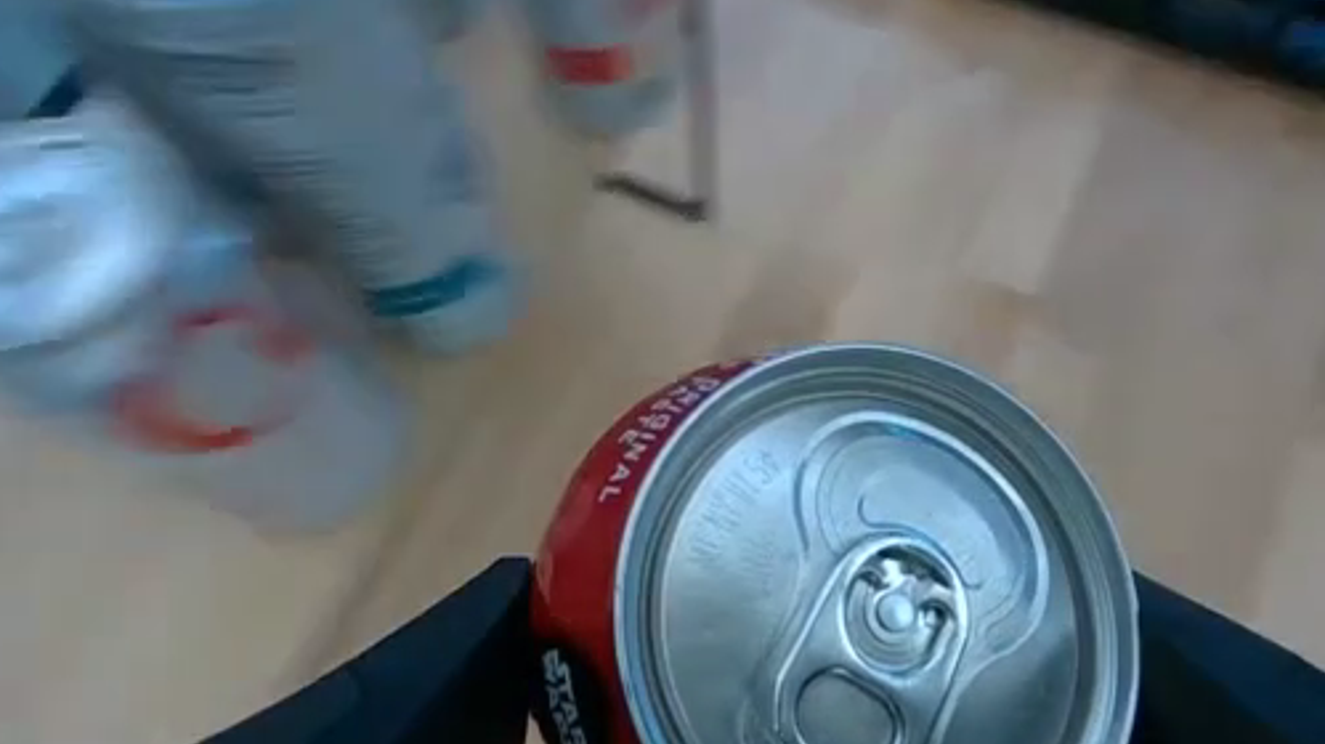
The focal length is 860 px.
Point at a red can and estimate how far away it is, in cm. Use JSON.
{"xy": [851, 620], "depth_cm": 8.0}
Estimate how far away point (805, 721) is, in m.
0.078
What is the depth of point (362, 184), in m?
0.206
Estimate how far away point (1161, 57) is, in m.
0.509
